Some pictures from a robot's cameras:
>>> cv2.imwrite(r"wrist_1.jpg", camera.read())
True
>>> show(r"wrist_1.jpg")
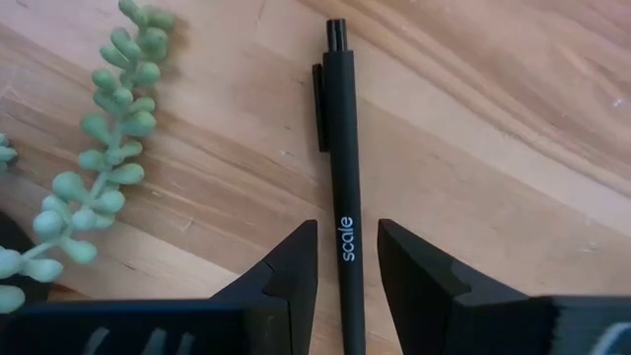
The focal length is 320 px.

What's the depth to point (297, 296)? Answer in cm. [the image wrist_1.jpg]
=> 6.2 cm.
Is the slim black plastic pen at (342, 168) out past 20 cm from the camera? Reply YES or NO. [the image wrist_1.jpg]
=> NO.
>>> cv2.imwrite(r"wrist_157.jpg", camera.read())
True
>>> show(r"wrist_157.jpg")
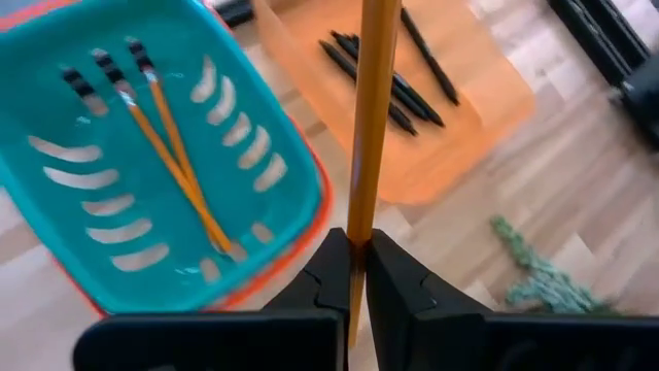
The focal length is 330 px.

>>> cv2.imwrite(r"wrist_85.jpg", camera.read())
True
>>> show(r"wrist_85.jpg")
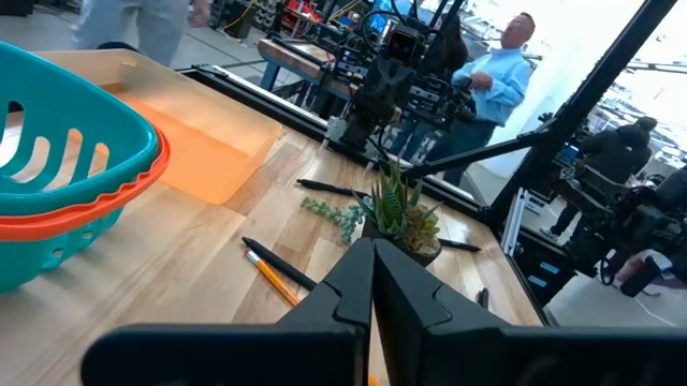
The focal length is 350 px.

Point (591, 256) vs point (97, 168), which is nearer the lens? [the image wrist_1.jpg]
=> Point (97, 168).
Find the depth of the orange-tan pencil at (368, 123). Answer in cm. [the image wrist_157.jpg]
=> 8.0 cm.
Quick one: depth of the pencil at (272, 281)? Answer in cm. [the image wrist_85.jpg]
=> 34.5 cm.
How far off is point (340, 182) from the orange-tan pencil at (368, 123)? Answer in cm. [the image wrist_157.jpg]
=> 26.4 cm.
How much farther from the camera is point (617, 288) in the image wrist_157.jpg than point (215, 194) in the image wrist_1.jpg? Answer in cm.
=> 27.0 cm.
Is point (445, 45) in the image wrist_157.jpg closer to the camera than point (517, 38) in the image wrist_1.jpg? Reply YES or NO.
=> NO.
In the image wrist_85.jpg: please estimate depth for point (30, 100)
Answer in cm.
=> 29.9 cm.
